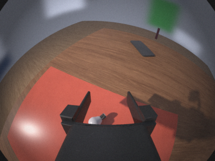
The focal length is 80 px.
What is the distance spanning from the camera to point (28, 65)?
1.499 meters

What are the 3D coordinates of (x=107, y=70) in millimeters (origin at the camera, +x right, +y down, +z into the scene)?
(-1, -29, 240)

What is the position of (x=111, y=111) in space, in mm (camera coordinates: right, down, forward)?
(9, 69, 166)

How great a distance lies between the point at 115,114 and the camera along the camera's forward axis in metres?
0.161

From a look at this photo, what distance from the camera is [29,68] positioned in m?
1.411

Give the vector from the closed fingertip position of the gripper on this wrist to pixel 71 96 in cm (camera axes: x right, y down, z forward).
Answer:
(-9.5, 1.1, 5.2)

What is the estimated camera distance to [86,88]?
20.2 centimetres

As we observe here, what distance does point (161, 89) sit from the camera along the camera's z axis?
199 mm

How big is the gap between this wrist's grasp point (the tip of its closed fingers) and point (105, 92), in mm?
59

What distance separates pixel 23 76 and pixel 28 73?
237mm

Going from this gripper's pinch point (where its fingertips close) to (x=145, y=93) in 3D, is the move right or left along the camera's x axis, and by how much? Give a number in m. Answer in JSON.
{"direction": "right", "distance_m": 0.100}

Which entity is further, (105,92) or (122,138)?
(105,92)

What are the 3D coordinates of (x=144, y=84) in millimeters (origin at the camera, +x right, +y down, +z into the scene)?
(104, 10, 211)

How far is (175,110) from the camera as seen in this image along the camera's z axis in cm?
15.6

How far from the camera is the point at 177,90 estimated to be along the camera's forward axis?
19.3 cm

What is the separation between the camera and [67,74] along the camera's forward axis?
9.10 inches

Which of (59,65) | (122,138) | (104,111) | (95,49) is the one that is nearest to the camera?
(122,138)

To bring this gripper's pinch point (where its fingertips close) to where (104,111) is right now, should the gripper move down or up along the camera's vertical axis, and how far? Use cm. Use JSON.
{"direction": "down", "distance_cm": 3.9}

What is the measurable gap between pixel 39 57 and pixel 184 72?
2.871m

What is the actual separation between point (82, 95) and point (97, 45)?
253 mm

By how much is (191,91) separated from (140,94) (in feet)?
0.810

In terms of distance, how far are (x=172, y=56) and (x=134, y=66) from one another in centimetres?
29.5

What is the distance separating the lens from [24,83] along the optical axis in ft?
3.697

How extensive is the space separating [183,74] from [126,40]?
340 millimetres

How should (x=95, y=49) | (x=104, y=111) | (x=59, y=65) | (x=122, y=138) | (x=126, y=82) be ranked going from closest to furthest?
(x=122, y=138), (x=104, y=111), (x=126, y=82), (x=59, y=65), (x=95, y=49)

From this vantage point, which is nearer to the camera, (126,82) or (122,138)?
(122,138)
